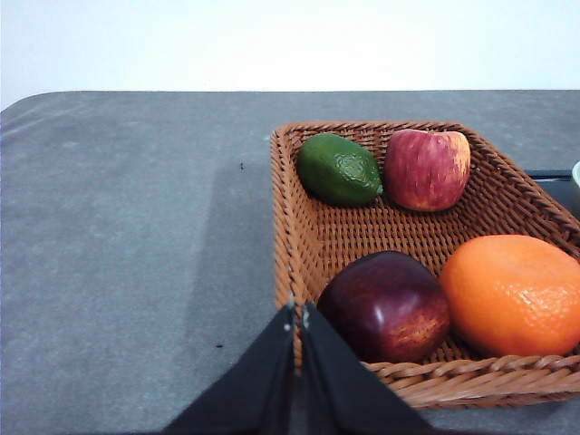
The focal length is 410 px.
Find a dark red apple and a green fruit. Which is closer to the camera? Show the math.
Dark red apple: pixel (386, 304), depth ~ 19.8 cm
Green fruit: pixel (338, 168), depth ~ 34.8 cm
Depths: 19.8 < 34.8
Answer: dark red apple
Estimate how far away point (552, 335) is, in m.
0.201
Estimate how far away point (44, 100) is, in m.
0.641
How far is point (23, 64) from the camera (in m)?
0.644
